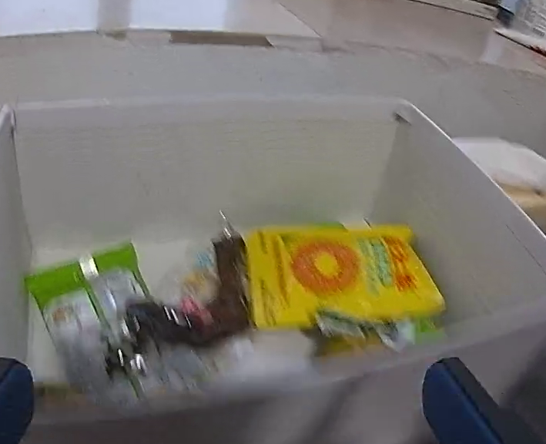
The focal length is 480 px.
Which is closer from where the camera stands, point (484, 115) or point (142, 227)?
point (142, 227)

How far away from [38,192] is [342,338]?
219 millimetres

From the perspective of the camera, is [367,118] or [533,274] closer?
[533,274]

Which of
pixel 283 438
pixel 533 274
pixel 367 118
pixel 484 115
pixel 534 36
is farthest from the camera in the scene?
pixel 534 36

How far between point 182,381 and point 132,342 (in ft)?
0.115

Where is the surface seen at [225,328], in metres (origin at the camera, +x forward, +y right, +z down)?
(0.278, -0.028, 0.064)

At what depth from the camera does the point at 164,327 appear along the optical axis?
25.8 centimetres

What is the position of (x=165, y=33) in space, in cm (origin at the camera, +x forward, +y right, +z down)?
(37.3, -8.9, -16.1)

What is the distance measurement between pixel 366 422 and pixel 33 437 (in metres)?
0.133

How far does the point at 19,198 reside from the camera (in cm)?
27.9

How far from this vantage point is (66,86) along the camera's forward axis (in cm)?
36.4

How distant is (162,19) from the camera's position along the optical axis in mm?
395

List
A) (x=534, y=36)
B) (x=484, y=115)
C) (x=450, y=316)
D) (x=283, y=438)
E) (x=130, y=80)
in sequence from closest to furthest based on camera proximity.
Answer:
(x=283, y=438)
(x=450, y=316)
(x=130, y=80)
(x=484, y=115)
(x=534, y=36)

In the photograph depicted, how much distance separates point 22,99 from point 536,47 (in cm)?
74.1

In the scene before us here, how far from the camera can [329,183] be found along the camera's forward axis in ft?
1.202

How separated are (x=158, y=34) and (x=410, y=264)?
27.4 cm

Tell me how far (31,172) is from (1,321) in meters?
0.117

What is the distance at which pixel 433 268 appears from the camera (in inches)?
13.05

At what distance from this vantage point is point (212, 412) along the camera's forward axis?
13.6 centimetres

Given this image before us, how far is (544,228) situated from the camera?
36.8 cm

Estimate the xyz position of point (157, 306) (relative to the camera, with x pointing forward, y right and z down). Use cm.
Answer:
(26.9, -6.7, 5.0)

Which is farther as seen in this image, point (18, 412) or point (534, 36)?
point (534, 36)

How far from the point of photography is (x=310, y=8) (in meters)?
0.516
